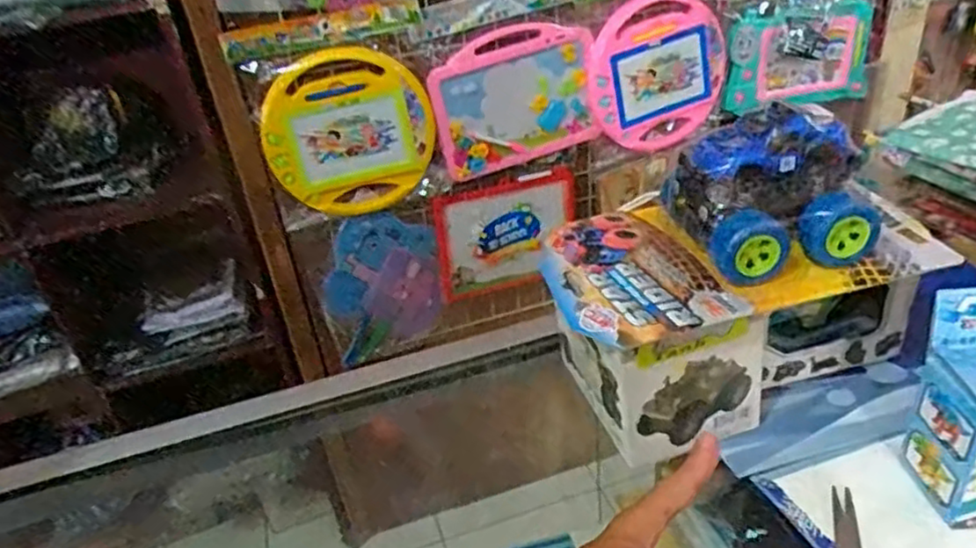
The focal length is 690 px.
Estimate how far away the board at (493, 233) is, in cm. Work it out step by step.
Edges: (438, 251), (574, 215)
Real span ~ 28.6 cm
Span in pixels = sqrt((574 - 438)**2 + (251 - 215)**2) = 141 px
Depth = focal length * real span / span in pixels = 690 * 28.6 / 141 = 140.0 cm
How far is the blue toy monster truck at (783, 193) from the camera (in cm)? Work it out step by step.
Edges: (669, 214), (860, 151)
Real span ~ 11.0 cm
Span in pixels = sqrt((860 - 669)**2 + (214 - 151)**2) = 201 px
Depth = focal length * real span / span in pixels = 690 * 11.0 / 201 = 37.8 cm
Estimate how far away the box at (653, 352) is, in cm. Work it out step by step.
Edges: (596, 214), (680, 454)
Real span ~ 15.7 cm
Span in pixels = sqrt((680 - 596)**2 + (454 - 214)**2) = 254 px
Depth = focal length * real span / span in pixels = 690 * 15.7 / 254 = 42.6 cm
